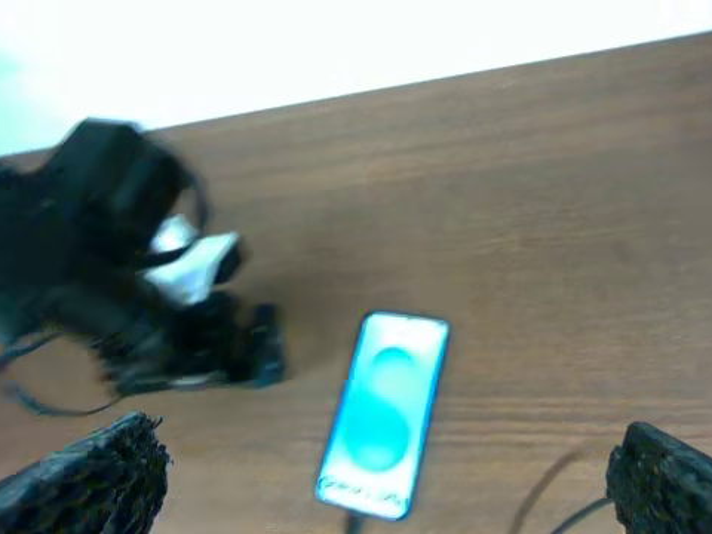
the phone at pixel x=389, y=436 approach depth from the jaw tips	217 millimetres
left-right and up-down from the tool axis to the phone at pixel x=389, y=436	3 millimetres to the left / 210 millimetres down
